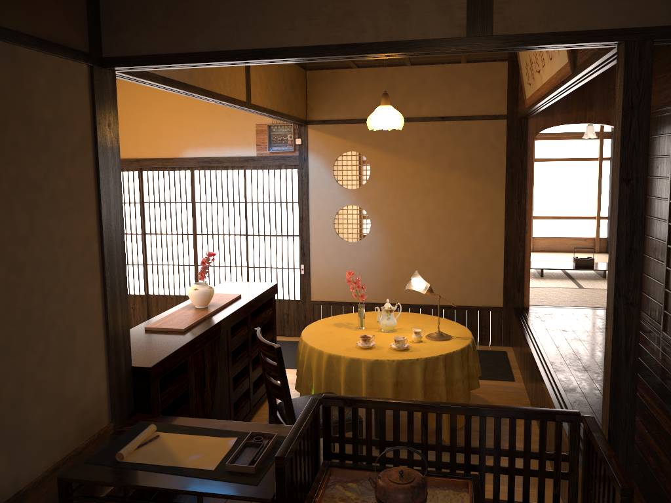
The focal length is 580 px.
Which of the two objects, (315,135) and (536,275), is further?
(536,275)

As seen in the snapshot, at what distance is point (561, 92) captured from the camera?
385 cm

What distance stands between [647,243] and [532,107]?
2.01m

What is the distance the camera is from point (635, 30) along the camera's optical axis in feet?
7.35

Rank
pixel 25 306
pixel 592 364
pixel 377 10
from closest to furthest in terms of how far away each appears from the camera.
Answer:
pixel 25 306 < pixel 377 10 < pixel 592 364

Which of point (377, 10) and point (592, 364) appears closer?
point (377, 10)

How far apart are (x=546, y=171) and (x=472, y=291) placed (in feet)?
28.7

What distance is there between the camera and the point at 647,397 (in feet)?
12.5

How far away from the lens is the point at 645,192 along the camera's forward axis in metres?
2.30

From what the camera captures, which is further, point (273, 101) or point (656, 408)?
point (273, 101)

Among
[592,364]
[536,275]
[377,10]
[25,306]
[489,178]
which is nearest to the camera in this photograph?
[25,306]

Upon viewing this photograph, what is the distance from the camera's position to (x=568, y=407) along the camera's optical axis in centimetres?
367

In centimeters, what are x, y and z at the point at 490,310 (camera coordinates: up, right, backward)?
(-82, 169, -632)

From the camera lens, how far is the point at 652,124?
18.4 feet

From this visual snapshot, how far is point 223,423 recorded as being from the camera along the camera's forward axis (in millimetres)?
2739

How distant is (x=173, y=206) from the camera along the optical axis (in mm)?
9202

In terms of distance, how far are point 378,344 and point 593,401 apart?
4.78 feet

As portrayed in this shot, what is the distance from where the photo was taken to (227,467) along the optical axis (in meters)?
2.30

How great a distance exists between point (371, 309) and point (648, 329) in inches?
109

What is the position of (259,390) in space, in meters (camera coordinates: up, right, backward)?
(-1.25, -0.62, -4.69)

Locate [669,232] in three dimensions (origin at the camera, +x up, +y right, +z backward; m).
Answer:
(0.02, 2.87, -4.99)

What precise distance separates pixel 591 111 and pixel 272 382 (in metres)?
4.39

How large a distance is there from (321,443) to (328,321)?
103 centimetres
